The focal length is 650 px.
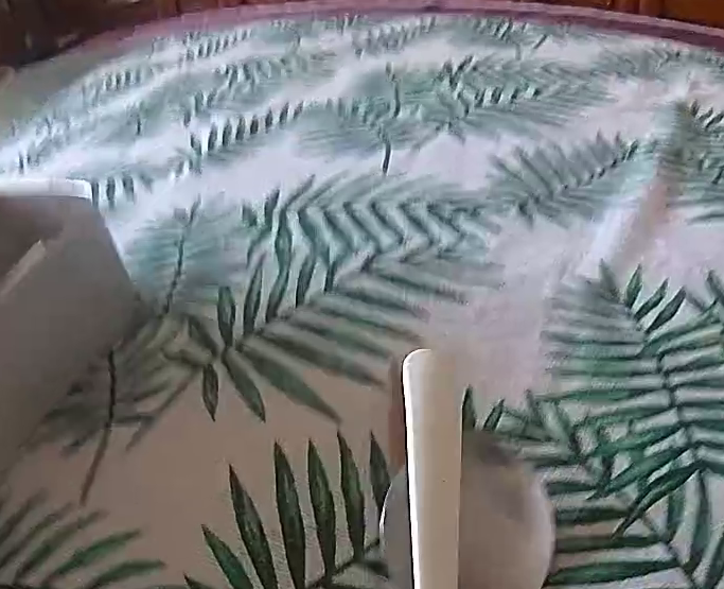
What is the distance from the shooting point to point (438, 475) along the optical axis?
0.131 metres

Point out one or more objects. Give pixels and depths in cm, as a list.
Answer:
- white ceramic spoon [435,504]: 12.6 cm

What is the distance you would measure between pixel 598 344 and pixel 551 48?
351 millimetres

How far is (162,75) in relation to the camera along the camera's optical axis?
593 mm

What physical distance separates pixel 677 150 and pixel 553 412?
8.20 inches

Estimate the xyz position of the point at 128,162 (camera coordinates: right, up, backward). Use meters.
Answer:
(-0.154, 0.094, -0.413)

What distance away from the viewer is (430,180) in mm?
311

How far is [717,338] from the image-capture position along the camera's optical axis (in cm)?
19.9

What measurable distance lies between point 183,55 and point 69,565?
58.8 centimetres

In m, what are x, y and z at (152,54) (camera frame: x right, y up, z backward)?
(-0.238, 0.285, -0.689)

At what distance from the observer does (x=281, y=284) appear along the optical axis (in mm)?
259

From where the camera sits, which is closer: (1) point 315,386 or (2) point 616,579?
(2) point 616,579

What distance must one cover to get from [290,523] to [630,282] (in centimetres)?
15.0

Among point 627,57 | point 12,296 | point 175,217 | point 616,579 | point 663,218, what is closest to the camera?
point 616,579

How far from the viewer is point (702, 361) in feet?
0.626

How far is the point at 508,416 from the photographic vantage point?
18.6 centimetres

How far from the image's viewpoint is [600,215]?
26.9cm

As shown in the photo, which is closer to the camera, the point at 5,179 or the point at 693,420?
the point at 693,420
